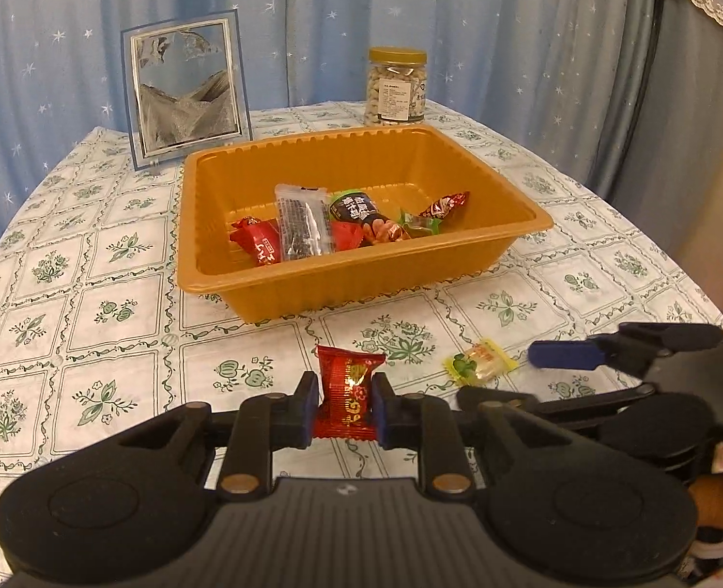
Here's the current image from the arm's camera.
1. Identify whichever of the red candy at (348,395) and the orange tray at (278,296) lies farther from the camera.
orange tray
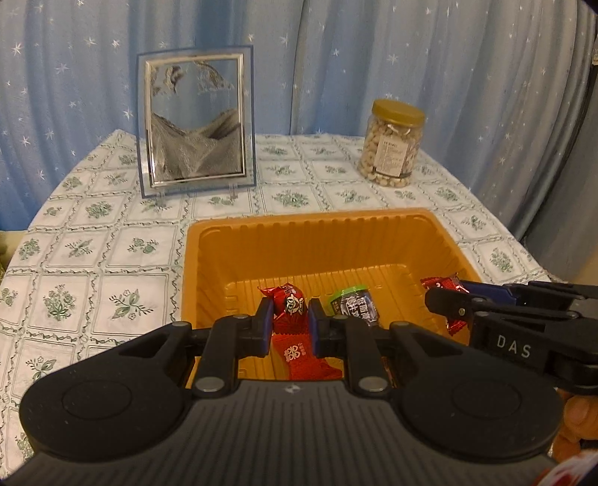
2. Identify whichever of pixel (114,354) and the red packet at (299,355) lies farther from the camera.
red packet at (299,355)
